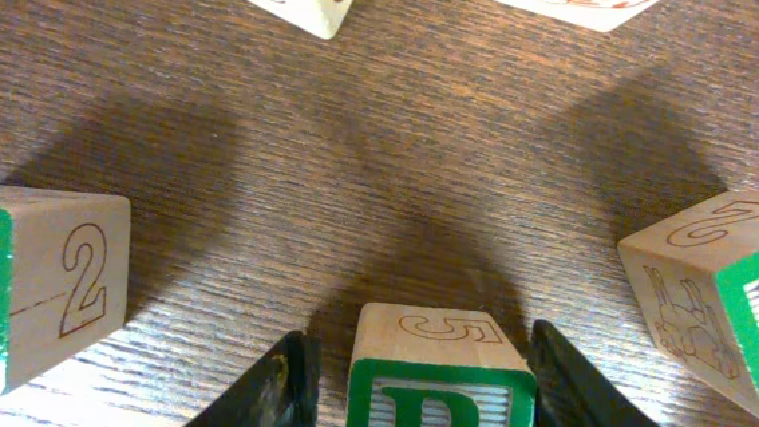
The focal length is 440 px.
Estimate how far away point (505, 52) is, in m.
0.096
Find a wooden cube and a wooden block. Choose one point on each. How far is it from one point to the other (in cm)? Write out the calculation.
Wooden cube: at (54, 233), depth ≈ 7.3 cm
Wooden block: at (730, 267), depth ≈ 7.0 cm
Gap in the image plane ≈ 11.3 cm
Depth gap = 7.3 − 7.0 = 0.3 cm
Distance = √(gap in the image plane² + depth gap²) = √(11.3² + 0.3²) = 11.3 cm
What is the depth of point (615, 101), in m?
0.098
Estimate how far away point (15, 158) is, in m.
0.094
